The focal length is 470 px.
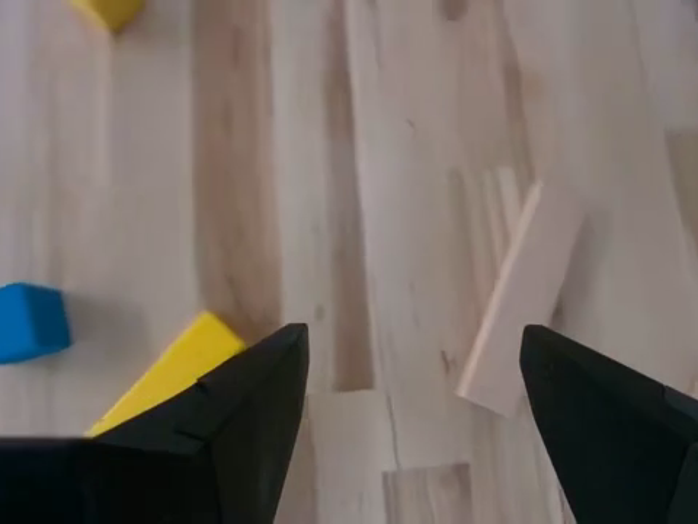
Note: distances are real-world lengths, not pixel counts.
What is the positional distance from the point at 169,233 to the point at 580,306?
22.1 cm

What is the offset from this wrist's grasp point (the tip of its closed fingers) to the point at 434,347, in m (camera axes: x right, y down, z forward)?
(0.026, 0.024, 0.132)

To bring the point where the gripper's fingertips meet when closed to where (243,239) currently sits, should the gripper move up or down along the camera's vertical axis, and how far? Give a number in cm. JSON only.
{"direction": "up", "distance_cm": 3.2}

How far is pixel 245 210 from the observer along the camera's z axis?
0.25 meters

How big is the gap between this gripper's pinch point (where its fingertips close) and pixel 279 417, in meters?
0.04

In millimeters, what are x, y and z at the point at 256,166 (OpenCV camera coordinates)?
(-49, -51, 257)

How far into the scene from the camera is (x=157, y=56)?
26.9 cm

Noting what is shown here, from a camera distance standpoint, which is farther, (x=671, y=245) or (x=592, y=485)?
(x=671, y=245)

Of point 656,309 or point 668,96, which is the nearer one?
point 656,309

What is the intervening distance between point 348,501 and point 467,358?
0.298 feet

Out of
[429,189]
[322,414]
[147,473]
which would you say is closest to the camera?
[147,473]

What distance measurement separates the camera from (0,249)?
9.69 inches

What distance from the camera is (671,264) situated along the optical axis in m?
0.25

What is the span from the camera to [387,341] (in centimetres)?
24.0

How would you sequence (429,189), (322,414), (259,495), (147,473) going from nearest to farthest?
(147,473)
(259,495)
(322,414)
(429,189)

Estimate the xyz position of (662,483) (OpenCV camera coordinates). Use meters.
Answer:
(0.043, 0.030, 0.061)

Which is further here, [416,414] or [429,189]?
[429,189]

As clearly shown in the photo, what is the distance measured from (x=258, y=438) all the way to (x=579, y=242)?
23.2 centimetres

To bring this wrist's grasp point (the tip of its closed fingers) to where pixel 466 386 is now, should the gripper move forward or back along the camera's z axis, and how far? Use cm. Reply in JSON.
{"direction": "forward", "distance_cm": 12.0}

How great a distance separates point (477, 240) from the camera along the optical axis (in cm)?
25.2

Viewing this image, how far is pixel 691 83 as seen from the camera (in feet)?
0.89

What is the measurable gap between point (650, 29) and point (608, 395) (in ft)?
0.99

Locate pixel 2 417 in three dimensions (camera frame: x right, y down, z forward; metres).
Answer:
(-0.163, 0.073, 0.231)

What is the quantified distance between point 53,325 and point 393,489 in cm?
17.9

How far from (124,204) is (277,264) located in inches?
3.35

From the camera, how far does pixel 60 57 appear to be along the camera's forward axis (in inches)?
10.51

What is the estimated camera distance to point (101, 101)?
0.26 metres
